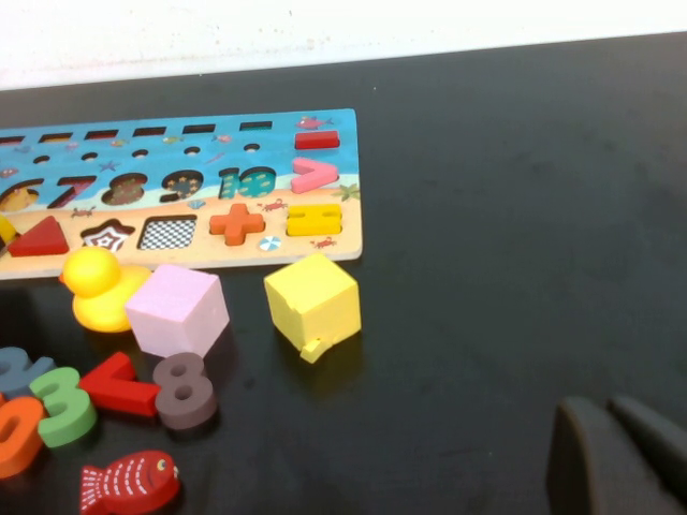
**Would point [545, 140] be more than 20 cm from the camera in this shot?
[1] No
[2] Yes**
[2]

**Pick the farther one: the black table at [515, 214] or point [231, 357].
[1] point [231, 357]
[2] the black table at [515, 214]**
[2]

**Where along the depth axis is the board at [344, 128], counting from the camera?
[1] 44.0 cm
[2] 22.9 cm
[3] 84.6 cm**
[1]

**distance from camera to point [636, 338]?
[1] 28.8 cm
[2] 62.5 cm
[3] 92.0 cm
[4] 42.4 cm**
[1]

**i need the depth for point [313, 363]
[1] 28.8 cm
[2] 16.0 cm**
[1]

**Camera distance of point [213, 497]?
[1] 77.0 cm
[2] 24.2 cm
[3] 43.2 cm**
[2]

